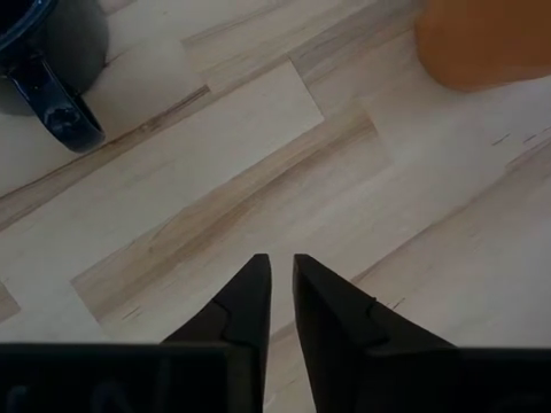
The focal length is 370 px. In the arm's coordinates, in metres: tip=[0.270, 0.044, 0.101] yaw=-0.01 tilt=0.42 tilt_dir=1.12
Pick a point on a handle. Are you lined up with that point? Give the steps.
Handle: pixel (57, 104)
Spot straight below the gripper: (229, 247)
Gap right in the picture ≈ -0.078 m
Gap up in the picture ≈ 0.061 m
Picture right, in the arm's axes = (cos(yaw), sin(yaw)) = (cos(-0.01), sin(-0.01)) = (1.000, -0.010)
Picture up, in the arm's axes = (-sin(yaw), cos(yaw)) = (0.010, 1.000)
Move = gap right × picture right + gap up × picture up = -0.078 × (1.000, -0.010) + 0.061 × (0.010, 1.000) = (-0.077, 0.062) m
New position = tip + move = (0.270, 0.044) + (-0.077, 0.062) = (0.193, 0.106) m
Distance to move = √((-0.077)² + 0.062²) = 0.099 m
Lined up (within 0.02 m)? 0.099 ≥ 0.02, so no
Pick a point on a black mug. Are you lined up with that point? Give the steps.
Black mug: pixel (7, 52)
Spot straight below the gripper: (229, 247)
Gap right in the picture ≈ -0.086 m
Gap up in the picture ≈ 0.071 m
Picture right, in the arm's axes = (cos(yaw), sin(yaw)) = (cos(-0.01), sin(-0.01)) = (1.000, -0.010)
Picture up, in the arm's axes = (-sin(yaw), cos(yaw)) = (0.010, 1.000)
Move = gap right × picture right + gap up × picture up = -0.086 × (1.000, -0.010) + 0.071 × (0.010, 1.000) = (-0.085, 0.072) m
New position = tip + move = (0.270, 0.044) + (-0.085, 0.072) = (0.185, 0.116) m
Distance to move = √((-0.085)² + 0.072²) = 0.111 m
Lined up (within 0.02 m)? 0.111 ≥ 0.02, so no
